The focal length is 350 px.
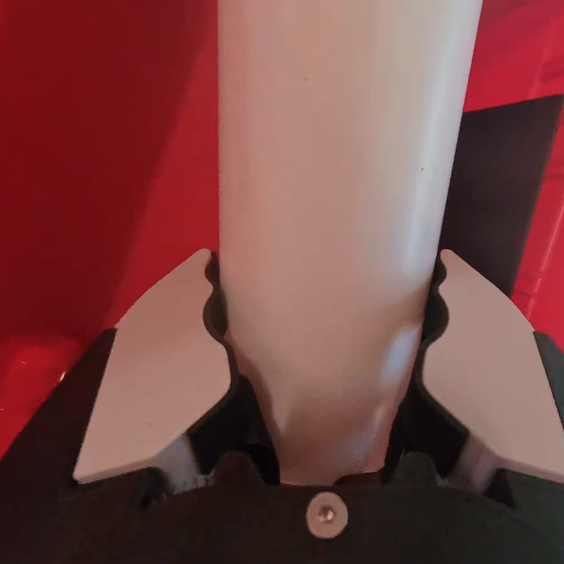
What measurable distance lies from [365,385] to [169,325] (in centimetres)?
5.5

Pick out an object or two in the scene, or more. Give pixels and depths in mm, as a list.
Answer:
- white tube [343,79]: 66 mm
- red bin [43,79]: 136 mm

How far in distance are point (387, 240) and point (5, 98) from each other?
14.1cm

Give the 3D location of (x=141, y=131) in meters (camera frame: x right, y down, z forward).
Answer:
(-0.054, -0.060, 0.147)

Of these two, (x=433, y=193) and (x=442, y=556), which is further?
(x=433, y=193)

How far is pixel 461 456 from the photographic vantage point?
2.47 inches

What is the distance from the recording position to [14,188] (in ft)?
0.454

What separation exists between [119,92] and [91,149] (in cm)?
2.4

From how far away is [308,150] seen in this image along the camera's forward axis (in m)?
0.072

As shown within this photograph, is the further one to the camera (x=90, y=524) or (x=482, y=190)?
(x=482, y=190)

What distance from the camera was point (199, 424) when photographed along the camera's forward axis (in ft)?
0.226

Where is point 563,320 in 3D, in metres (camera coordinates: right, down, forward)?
(0.097, 0.013, 0.110)

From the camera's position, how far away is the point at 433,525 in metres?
0.047

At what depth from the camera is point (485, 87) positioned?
0.523 feet

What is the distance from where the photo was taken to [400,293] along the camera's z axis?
9.0 centimetres

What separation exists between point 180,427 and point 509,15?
21.9 cm

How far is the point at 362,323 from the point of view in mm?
89
